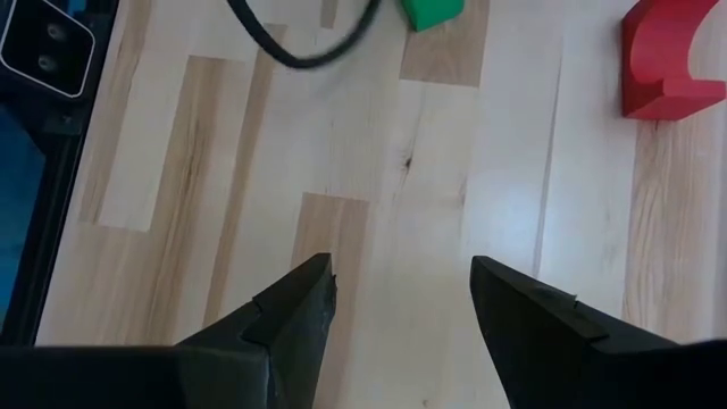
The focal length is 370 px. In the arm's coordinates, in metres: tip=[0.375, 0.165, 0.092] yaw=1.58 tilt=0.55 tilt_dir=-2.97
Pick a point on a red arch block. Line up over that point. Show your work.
Red arch block: pixel (665, 96)
Going straight down, the gripper lands at: (406, 271)
Gap right in the picture ≈ 0.124 m
Gap up in the picture ≈ 0.081 m
Picture right, in the arm's axes = (cos(yaw), sin(yaw)) = (cos(1.58), sin(1.58)) = (-0.009, 1.000)
Picture up, in the arm's axes = (-sin(yaw), cos(yaw)) = (-1.000, -0.009)
Move = gap right * picture right + gap up * picture up = 0.124 * (-0.009, 1.000) + 0.081 * (-1.000, -0.009) = (-0.082, 0.123) m
New position = tip + move = (0.375, 0.165) + (-0.082, 0.123) = (0.293, 0.288) m
Distance to move = sqrt((-0.082)^2 + 0.123^2) = 0.148 m
Lined up to begin with (within 0.02 m)? 0.148 >= 0.02, so no
